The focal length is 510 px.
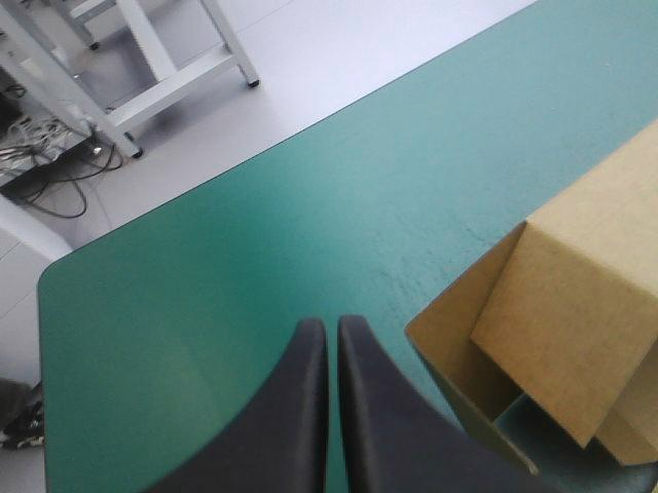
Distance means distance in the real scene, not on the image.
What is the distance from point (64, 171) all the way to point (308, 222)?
1.813 metres

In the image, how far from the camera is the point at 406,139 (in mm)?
614

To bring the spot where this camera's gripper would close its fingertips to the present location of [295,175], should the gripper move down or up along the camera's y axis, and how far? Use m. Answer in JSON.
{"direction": "up", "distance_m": 0.090}

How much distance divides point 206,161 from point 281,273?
1.317m

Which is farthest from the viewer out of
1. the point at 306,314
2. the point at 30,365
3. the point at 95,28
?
the point at 95,28

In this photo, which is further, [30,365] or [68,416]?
[30,365]

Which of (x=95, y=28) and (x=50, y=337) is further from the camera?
(x=95, y=28)

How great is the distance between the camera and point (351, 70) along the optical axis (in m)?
1.814

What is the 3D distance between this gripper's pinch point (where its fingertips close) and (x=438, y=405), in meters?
0.369

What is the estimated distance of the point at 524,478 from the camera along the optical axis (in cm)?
5.9

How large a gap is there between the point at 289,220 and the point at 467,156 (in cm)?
21.7

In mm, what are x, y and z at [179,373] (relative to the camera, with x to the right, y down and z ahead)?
(-155, 163, 547)

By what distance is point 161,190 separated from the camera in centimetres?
181.2

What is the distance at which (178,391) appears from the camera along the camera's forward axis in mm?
536

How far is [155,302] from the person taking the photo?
606 millimetres

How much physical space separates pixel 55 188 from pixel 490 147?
1917 millimetres

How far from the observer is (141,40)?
2.201 metres

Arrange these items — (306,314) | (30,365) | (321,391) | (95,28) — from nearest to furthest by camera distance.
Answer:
(321,391)
(306,314)
(30,365)
(95,28)

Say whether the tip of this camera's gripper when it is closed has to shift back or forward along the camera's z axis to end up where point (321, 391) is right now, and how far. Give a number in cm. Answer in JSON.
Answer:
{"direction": "back", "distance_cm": 2.6}

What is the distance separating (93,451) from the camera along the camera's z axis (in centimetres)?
53.0

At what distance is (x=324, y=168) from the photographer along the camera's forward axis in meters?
0.630

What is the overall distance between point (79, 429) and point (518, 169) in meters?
0.544

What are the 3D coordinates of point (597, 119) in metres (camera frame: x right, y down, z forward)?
(0.290, -0.108, 0.545)

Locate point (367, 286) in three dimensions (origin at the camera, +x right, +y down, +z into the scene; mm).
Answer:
(45, 68, 531)

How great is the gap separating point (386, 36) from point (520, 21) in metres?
1.273

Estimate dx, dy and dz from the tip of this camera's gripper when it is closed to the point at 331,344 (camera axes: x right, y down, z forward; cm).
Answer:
(0.5, 9.2, 38.9)

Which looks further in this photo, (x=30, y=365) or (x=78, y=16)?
(x=78, y=16)
